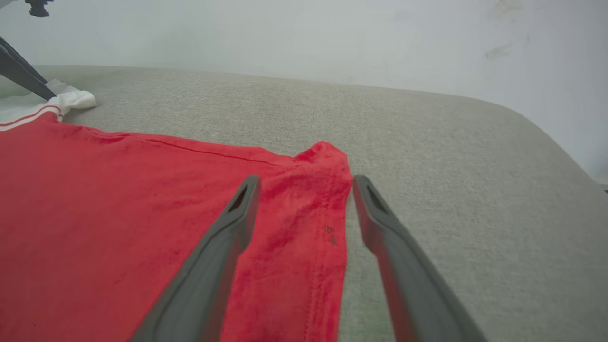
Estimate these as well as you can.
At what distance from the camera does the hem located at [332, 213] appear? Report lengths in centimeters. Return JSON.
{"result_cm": 15.9}
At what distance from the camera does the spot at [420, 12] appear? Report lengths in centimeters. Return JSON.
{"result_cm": 40.9}
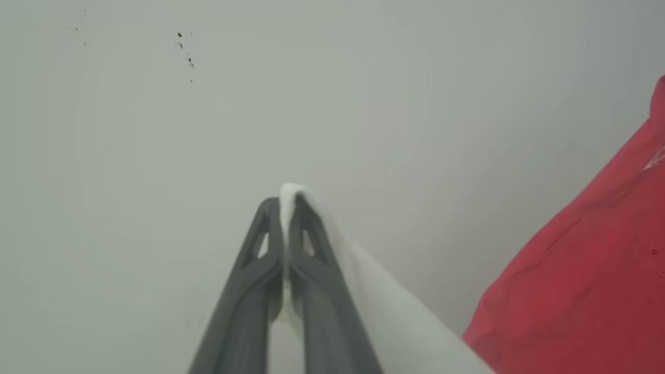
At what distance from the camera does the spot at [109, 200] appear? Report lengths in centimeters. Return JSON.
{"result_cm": 41.8}
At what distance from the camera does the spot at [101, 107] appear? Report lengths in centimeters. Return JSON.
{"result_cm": 38.6}
